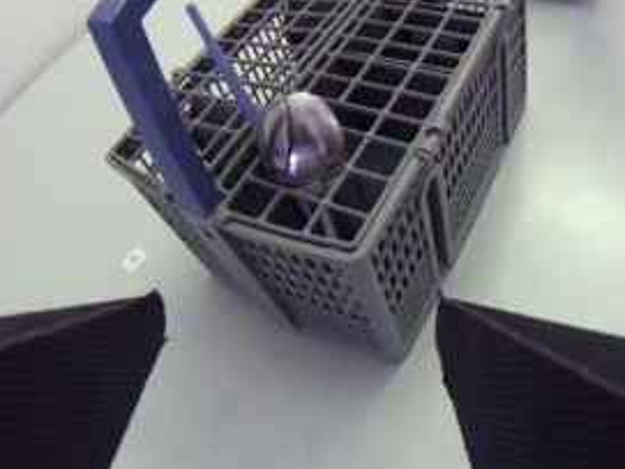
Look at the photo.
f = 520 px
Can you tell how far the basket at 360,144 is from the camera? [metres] It's about 0.197 m away.
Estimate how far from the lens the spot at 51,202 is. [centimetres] Estimated at 43.2 cm.
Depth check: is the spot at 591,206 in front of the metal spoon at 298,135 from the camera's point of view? no
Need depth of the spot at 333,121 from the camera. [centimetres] It's 18.4 cm away.
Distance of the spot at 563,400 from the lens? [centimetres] Its depth is about 5.7 cm.
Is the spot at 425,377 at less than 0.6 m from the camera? yes
